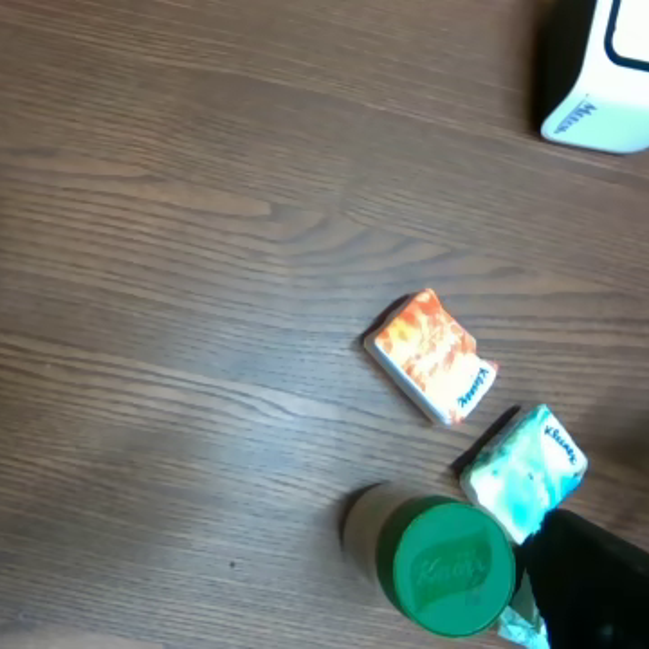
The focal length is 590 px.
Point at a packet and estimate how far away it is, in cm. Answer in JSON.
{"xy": [422, 348], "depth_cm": 36.5}
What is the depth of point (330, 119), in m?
0.412
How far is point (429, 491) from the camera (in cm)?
38.3
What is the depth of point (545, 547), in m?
0.093
